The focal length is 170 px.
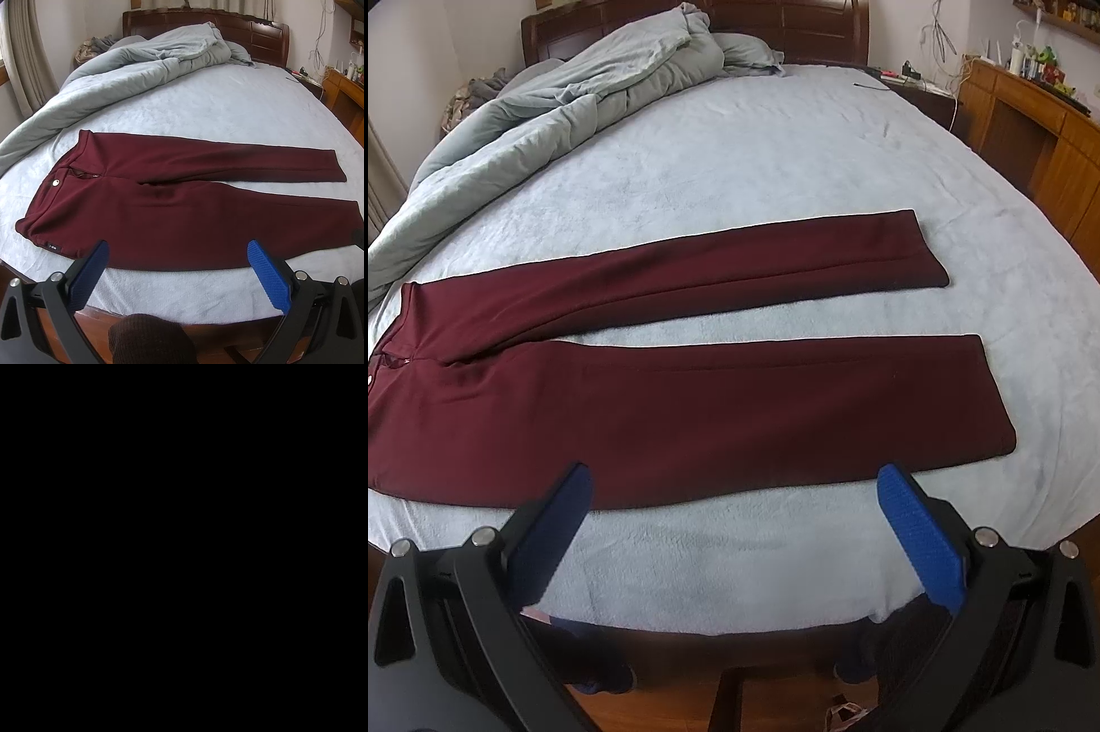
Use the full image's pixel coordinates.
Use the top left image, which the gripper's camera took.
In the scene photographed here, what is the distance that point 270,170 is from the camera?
1.346 feet

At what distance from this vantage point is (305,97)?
0.834 metres

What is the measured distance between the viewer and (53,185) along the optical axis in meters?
0.343

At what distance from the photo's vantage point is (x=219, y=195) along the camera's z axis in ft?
1.149

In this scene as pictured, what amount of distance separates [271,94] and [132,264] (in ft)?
3.337

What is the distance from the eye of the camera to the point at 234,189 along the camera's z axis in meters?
0.364

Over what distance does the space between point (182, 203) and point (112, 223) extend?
14.2 cm

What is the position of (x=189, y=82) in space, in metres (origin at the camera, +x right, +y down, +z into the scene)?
(0.045, -0.551, 0.844)

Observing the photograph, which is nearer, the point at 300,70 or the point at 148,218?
the point at 148,218

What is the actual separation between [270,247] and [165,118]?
1.712 ft

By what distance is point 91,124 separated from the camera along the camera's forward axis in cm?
56.7

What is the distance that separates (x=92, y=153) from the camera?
41.7 centimetres

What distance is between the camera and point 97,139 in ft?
1.497

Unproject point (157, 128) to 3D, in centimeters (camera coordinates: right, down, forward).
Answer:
(-7.9, -17.4, 53.9)

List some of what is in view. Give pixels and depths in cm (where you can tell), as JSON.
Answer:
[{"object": "dark wooden headboard", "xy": [263, 31]}, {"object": "pale blue bed sheet", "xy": [206, 111], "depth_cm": 62.8}, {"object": "crumpled grey-blue duvet", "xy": [111, 73], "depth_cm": 75.0}]

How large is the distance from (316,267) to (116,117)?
766 millimetres

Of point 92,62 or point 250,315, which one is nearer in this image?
point 250,315

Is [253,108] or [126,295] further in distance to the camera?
[253,108]
